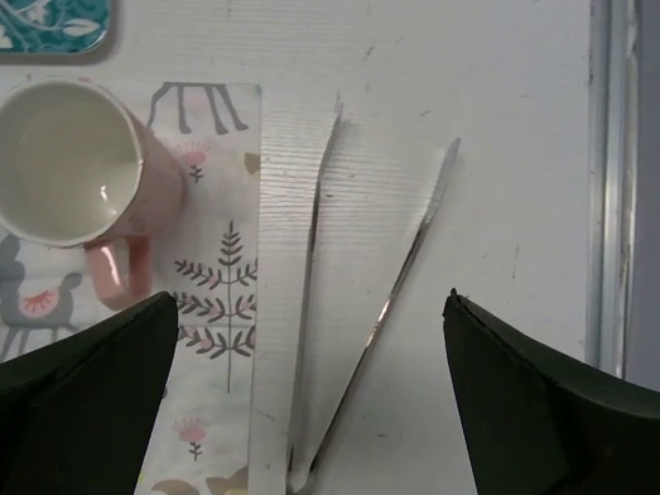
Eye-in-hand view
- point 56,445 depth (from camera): 84 millimetres.
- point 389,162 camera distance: 357 millimetres.
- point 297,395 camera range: 348 millimetres.
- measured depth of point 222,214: 351 millimetres.
